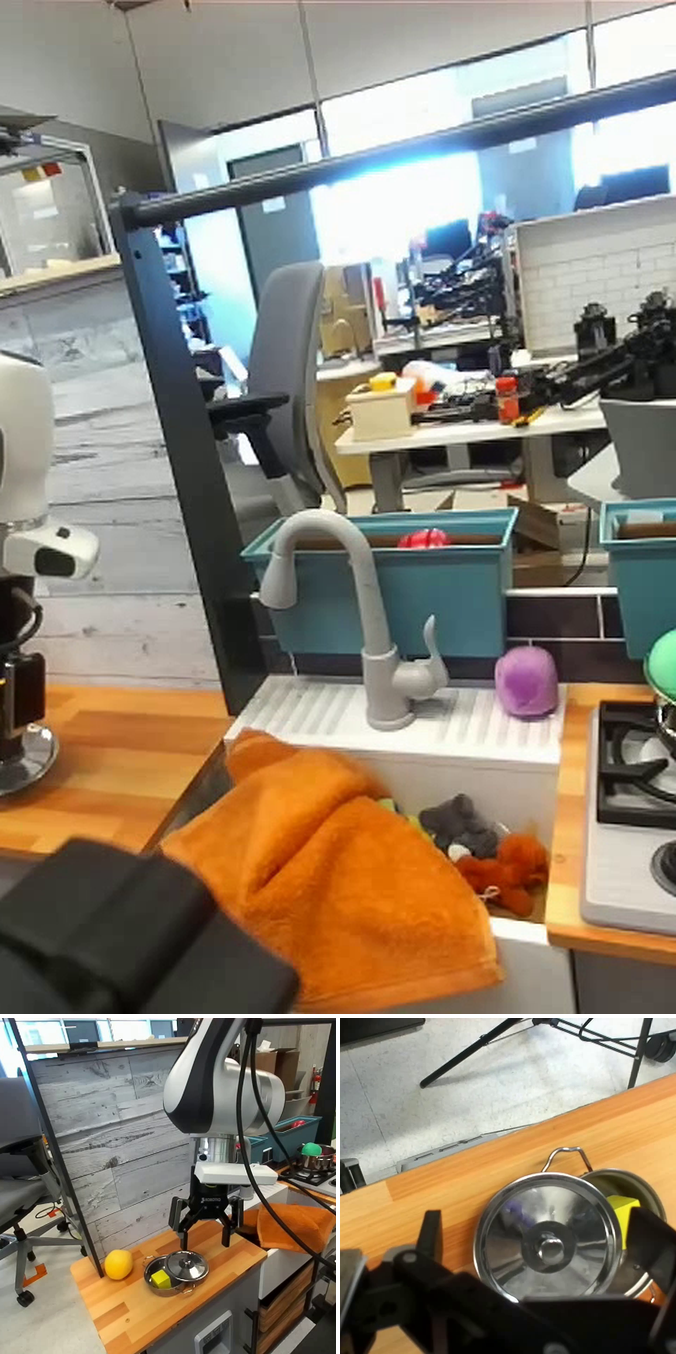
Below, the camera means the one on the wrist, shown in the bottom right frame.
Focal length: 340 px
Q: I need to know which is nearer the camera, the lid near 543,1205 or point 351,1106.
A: The lid near 543,1205
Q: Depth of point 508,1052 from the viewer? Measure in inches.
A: ~33 inches
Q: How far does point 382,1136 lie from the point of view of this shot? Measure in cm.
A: ~76 centimeters
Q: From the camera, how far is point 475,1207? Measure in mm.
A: ~245 millimeters
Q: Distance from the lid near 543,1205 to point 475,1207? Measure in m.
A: ~0.05 meters
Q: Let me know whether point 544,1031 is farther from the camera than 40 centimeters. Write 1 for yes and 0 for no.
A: 1
